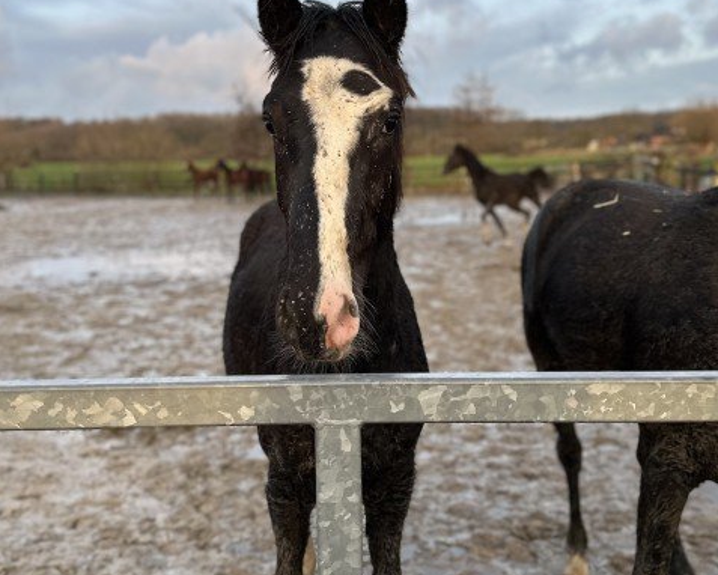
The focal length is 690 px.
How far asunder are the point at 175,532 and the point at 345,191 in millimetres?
2752

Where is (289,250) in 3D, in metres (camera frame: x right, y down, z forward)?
(-0.18, -0.09, 1.76)

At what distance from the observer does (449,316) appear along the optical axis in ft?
28.1

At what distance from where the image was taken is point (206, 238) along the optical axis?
55.3ft

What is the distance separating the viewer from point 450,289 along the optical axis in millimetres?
10244

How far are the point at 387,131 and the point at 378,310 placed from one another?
1.85ft

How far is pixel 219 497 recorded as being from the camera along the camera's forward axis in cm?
418

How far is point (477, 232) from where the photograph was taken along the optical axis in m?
16.9

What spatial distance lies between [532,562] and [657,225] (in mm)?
1796

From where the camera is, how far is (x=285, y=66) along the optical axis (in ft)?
6.72

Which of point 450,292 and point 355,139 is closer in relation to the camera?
point 355,139

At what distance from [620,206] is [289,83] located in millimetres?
2044

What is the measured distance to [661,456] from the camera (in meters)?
2.24

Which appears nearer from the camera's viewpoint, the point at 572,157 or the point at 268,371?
the point at 268,371

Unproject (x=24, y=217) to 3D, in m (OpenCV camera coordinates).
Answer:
(-11.18, -2.34, 22.93)

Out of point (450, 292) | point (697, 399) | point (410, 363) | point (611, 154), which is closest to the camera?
point (697, 399)

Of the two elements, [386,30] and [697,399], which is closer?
[697,399]

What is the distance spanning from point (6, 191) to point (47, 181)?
7.29 ft

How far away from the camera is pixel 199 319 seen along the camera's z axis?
28.1 ft

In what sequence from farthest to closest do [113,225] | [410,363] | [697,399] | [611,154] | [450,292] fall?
1. [611,154]
2. [113,225]
3. [450,292]
4. [410,363]
5. [697,399]

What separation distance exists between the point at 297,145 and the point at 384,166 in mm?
279

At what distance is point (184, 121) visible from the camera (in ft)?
203

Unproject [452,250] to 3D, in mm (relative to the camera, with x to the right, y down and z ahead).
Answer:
(1897, -754, 14060)
